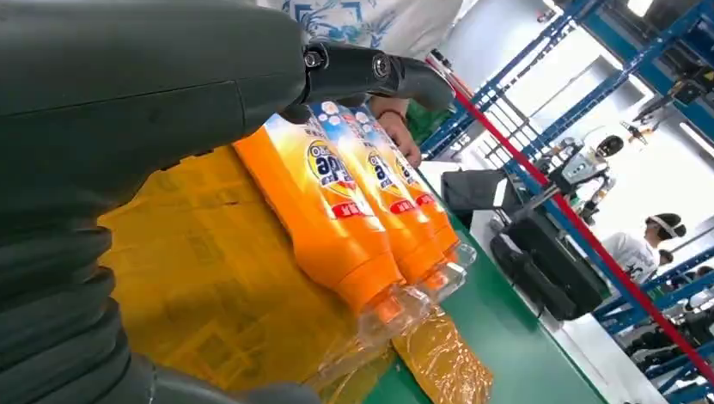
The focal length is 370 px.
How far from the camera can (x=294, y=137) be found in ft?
1.052

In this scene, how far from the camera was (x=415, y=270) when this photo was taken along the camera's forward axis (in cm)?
37.2

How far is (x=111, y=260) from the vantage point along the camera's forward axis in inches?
8.18

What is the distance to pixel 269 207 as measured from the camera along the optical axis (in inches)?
13.56

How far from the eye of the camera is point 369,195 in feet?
1.218

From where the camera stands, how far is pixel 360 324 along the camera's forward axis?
0.942 ft

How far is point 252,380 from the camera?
0.721 ft
